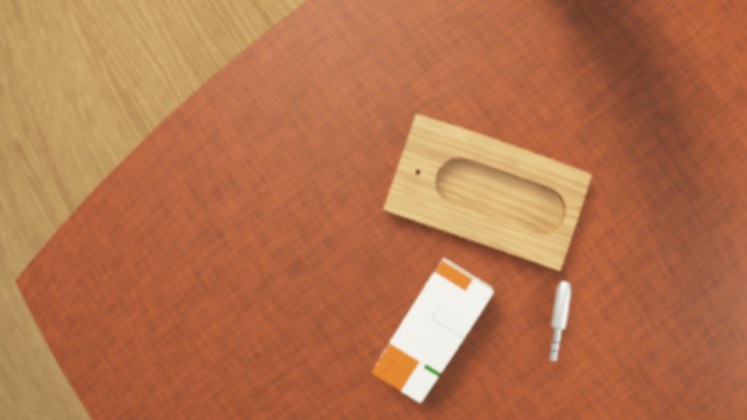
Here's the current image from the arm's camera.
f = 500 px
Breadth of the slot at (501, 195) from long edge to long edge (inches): 1.5
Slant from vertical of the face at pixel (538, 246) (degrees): 90
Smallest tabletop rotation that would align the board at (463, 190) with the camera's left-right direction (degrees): 19
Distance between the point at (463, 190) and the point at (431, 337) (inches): 4.8
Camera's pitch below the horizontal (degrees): 80
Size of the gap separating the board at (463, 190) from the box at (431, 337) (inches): 0.8
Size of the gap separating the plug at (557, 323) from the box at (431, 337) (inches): 2.1
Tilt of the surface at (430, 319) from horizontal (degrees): 0
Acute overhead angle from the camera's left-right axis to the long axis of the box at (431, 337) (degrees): 59
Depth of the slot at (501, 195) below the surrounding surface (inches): 0.5
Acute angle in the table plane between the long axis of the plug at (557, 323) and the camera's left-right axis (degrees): 83
